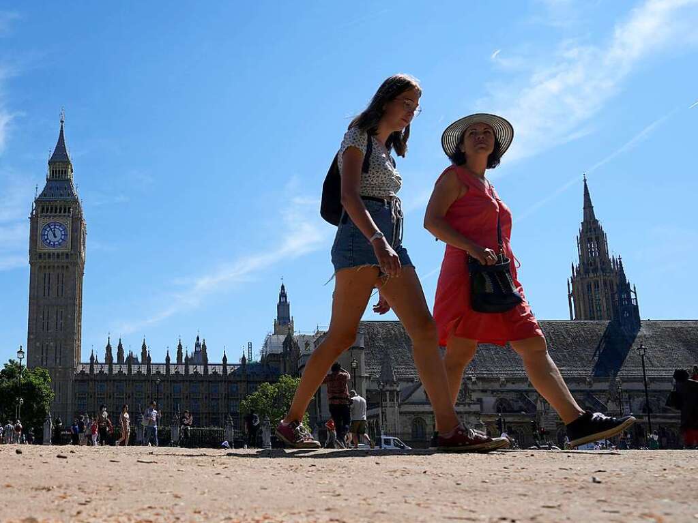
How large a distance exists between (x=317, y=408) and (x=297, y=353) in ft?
48.0

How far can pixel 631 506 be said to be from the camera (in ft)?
9.83

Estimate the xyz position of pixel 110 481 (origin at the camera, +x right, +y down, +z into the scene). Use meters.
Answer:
(-1.10, 1.02, 3.75)

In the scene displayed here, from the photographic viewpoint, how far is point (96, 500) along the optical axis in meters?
3.26

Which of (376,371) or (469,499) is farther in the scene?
(376,371)

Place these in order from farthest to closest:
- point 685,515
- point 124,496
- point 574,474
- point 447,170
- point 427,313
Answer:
point 447,170 → point 427,313 → point 574,474 → point 124,496 → point 685,515

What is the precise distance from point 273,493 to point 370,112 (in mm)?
3104

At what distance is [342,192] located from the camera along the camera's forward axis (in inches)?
209

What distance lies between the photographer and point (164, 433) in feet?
147

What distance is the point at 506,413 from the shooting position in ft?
203

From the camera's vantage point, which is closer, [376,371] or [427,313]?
[427,313]

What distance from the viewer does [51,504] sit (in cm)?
320

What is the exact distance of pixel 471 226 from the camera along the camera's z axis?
6211 millimetres

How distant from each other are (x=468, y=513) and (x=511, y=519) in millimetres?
182

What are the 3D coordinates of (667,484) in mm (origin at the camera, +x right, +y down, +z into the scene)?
(1401, 981, 3565)

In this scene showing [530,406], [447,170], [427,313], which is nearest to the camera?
[427,313]

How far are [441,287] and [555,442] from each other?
52467mm

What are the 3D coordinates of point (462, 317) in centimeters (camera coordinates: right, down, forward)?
(85, 41, 602)

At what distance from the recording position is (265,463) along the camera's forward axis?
4.68 m

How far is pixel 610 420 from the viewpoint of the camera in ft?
17.6

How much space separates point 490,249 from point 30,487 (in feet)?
11.8

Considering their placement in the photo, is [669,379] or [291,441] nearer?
[291,441]

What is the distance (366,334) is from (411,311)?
6604 cm
